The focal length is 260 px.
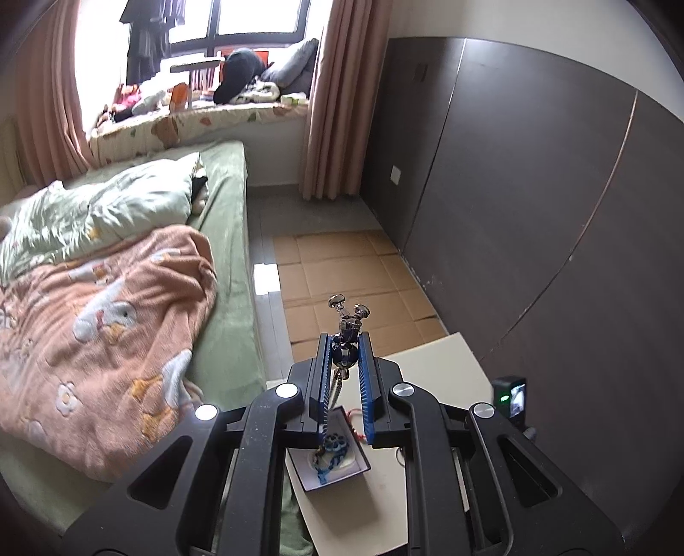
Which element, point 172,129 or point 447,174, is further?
point 172,129

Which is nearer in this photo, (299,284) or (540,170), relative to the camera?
(540,170)

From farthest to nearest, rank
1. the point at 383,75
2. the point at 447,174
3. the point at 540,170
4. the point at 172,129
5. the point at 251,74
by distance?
the point at 251,74 > the point at 383,75 > the point at 172,129 > the point at 447,174 > the point at 540,170

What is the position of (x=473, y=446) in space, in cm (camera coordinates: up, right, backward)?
(-5.0, 3.8, -5.8)

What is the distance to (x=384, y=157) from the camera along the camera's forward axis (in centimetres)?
152.0

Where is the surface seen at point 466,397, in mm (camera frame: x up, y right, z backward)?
(-258, 260, -464)

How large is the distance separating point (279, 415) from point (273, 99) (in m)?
1.82

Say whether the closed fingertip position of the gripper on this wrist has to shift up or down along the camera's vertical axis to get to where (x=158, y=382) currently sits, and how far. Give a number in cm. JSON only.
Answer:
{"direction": "down", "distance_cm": 14.3}

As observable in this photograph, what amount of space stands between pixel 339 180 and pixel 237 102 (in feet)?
2.95

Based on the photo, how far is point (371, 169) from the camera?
1.71 meters

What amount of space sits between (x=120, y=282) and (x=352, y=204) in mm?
1615

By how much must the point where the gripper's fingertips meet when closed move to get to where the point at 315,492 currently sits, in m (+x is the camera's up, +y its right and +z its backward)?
(-0.312, -0.043, -0.182)

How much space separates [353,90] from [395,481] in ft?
5.64

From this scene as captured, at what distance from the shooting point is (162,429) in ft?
0.92

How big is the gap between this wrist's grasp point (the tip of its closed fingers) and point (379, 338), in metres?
1.00

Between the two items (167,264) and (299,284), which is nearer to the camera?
(167,264)

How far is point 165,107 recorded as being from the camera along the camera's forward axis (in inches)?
52.53

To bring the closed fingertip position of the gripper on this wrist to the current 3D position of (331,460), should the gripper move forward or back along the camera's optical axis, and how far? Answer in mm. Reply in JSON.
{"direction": "forward", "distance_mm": 216}

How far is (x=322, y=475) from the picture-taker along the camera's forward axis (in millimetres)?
328

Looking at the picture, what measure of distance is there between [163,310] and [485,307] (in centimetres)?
104.4

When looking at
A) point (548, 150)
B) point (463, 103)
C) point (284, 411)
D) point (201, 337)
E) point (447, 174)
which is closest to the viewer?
point (284, 411)

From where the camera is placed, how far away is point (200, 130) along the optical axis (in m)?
1.27

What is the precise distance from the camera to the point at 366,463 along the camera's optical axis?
1.047ft

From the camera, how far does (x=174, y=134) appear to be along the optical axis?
1208mm

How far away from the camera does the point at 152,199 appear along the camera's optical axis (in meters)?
0.64

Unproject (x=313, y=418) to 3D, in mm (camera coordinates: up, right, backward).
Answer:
(-43, -8, -70)

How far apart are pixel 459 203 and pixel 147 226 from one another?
1138 millimetres
